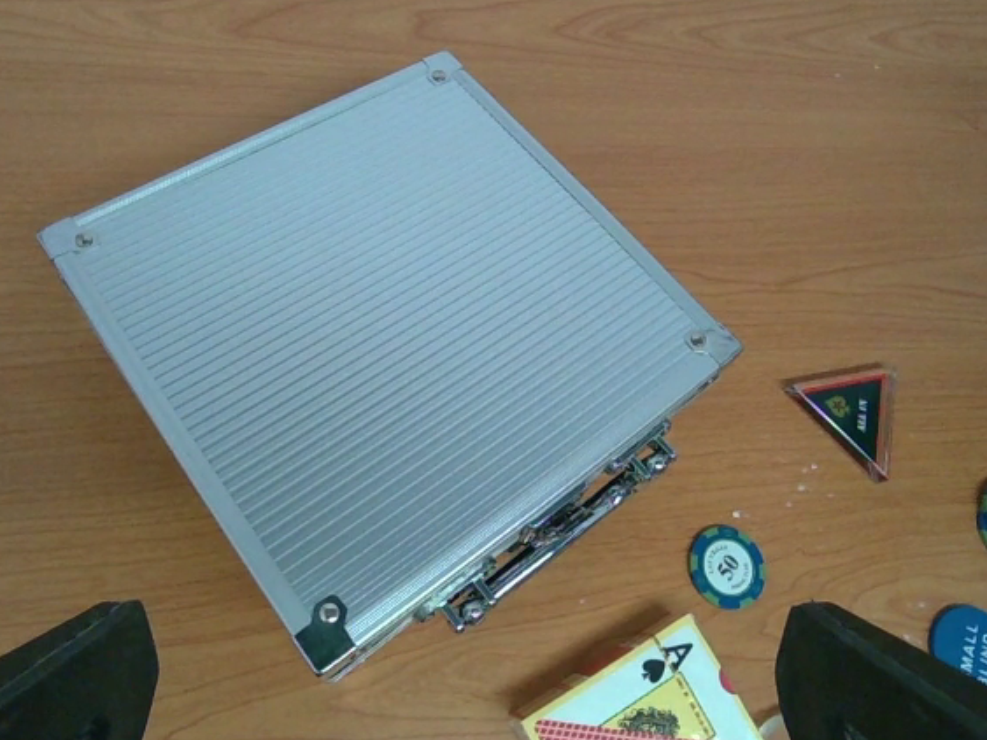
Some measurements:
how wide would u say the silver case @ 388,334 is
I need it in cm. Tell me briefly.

The silver case @ 388,334: about 19.9 cm.

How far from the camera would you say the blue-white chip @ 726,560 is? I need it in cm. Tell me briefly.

Depth: 33.3 cm.

